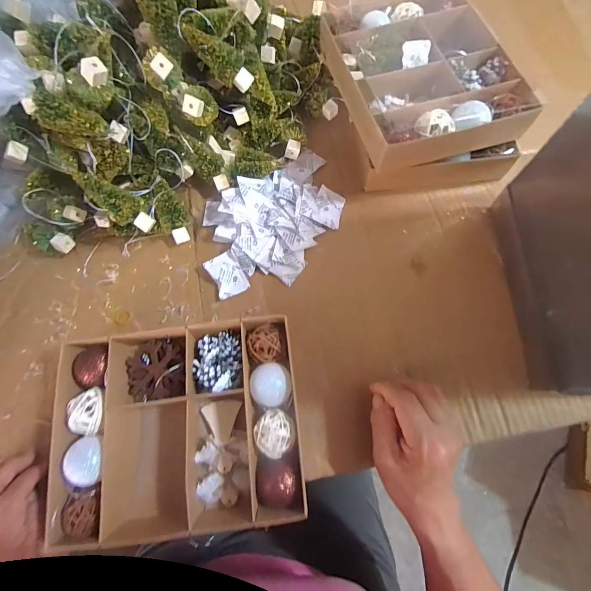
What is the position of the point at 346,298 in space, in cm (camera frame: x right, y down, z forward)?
(5.4, 0.3, 34.6)

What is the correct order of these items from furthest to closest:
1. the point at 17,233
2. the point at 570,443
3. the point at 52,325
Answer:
the point at 570,443 → the point at 17,233 → the point at 52,325

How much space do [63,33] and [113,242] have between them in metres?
0.20

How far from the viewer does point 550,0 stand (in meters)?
0.49

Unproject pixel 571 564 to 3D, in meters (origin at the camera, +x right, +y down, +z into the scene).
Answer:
(0.738, 0.717, 0.870)

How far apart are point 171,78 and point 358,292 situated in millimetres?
281

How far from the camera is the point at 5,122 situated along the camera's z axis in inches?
12.50

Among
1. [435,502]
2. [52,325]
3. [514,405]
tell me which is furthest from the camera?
[52,325]

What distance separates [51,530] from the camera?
0.865 ft

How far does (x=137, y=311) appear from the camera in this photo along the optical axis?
35.6 cm

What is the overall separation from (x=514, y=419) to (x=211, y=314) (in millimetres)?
313

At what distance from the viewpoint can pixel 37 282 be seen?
0.38 meters

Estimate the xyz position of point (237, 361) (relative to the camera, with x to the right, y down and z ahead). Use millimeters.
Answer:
(-53, 60, 298)

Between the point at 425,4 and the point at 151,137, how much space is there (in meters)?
0.35

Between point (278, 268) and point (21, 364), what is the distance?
0.29 metres

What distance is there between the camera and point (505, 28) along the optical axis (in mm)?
494

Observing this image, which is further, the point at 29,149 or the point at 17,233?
the point at 17,233

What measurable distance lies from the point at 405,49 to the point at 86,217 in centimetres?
38.9

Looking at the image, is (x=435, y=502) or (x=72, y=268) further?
(x=72, y=268)

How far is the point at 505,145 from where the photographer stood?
0.36m

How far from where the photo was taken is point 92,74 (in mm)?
282

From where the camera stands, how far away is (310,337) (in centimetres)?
33.3

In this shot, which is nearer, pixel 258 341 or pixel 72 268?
pixel 258 341
